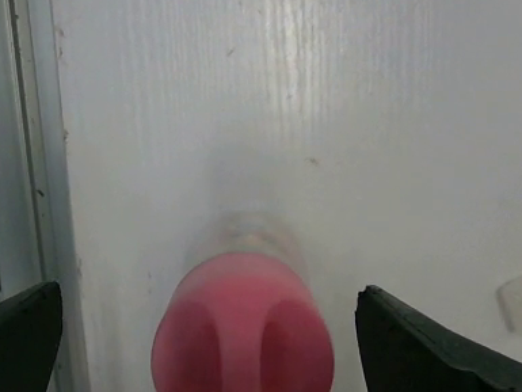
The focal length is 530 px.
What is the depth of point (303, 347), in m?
0.115
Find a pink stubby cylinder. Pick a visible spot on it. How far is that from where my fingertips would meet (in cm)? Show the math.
Where the fingertips would meet: pixel (206, 296), depth ≈ 14.9 cm
Pink stubby cylinder: pixel (240, 347), depth ≈ 10.8 cm
Forward = object depth − fingertip depth = 10.8 − 14.9 = -4.1 cm
Right of the fingertips ≈ 0.8 cm
Down from the fingertips ≈ 0.5 cm
Total distance = √(forward² + right² + down²) = √((-4.1)² + 0.8² + 0.5²) = 4.2 cm
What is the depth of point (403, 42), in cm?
22.1
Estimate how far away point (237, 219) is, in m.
0.236
